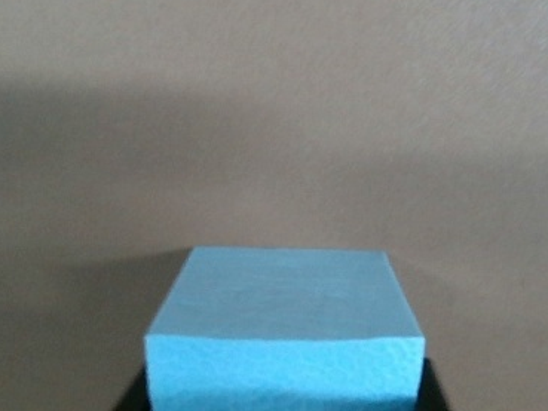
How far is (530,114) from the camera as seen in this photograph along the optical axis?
166mm

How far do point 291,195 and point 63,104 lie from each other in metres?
0.072

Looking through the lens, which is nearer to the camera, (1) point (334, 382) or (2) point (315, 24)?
(1) point (334, 382)

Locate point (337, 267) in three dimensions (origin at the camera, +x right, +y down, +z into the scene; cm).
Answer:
(1.8, 1.8, 16.3)

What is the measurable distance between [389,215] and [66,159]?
9.9 cm

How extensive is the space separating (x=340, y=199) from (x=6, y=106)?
0.334 ft

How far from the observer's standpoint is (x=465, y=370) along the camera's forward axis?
0.186 meters

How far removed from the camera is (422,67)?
0.539 ft

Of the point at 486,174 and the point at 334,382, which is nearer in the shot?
the point at 334,382

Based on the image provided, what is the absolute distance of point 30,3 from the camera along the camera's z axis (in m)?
0.166

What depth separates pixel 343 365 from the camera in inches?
4.79

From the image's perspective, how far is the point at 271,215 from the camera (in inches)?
6.99

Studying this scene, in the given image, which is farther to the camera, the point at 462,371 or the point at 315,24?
the point at 462,371

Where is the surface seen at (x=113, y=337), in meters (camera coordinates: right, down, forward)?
(-0.050, 0.041, 0.188)

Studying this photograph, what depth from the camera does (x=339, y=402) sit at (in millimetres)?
124

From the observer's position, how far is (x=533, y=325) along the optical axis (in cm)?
18.1

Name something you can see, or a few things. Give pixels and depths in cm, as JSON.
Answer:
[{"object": "blue block", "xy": [284, 367], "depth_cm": 12.2}]

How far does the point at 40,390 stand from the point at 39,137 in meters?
0.082
